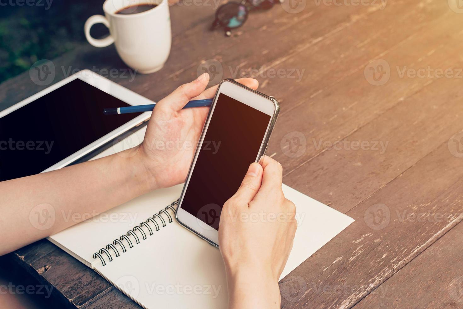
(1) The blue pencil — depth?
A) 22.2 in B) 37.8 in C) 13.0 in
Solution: A
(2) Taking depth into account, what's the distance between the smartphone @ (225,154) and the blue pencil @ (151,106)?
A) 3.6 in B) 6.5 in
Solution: A
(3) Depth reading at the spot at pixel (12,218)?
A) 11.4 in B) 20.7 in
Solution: B
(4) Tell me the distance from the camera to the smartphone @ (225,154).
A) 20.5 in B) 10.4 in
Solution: A
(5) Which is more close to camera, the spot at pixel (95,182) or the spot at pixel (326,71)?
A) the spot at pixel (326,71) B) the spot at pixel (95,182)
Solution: B
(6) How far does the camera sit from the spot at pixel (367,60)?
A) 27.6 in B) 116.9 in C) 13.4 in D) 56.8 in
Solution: A
